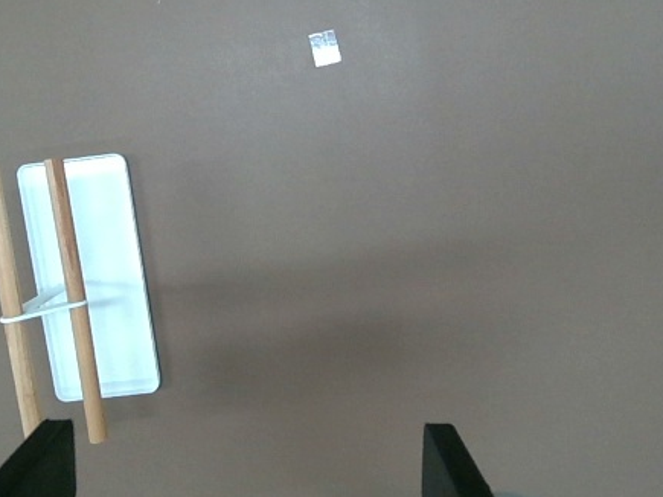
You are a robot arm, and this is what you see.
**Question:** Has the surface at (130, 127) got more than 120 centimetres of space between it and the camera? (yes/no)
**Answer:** No

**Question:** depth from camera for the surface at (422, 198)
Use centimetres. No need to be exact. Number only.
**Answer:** 57

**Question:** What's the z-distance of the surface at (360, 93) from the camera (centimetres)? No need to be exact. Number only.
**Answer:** 55

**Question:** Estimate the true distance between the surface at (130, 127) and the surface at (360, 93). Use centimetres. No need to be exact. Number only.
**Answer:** 22

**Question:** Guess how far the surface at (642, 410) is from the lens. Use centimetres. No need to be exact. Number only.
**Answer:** 62

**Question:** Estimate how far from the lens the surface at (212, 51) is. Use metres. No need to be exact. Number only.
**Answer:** 0.53

